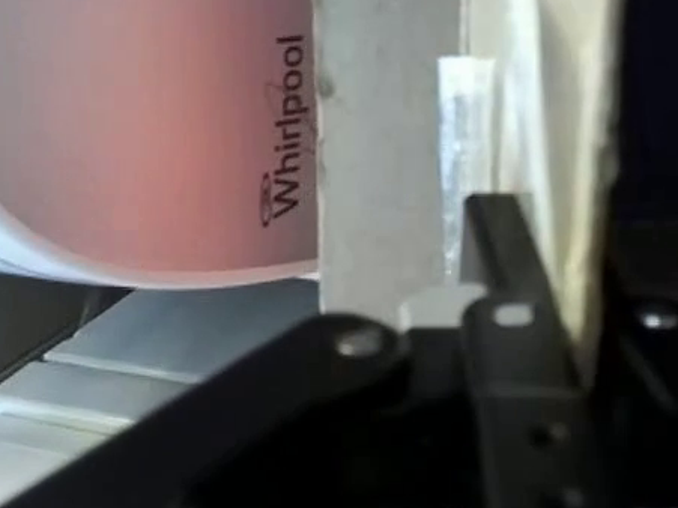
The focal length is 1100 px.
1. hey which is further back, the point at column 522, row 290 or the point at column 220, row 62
The point at column 220, row 62
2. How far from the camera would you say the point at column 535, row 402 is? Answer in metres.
0.105 m
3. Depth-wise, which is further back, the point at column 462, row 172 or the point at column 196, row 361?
The point at column 196, row 361
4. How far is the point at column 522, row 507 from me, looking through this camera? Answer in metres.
0.091 m
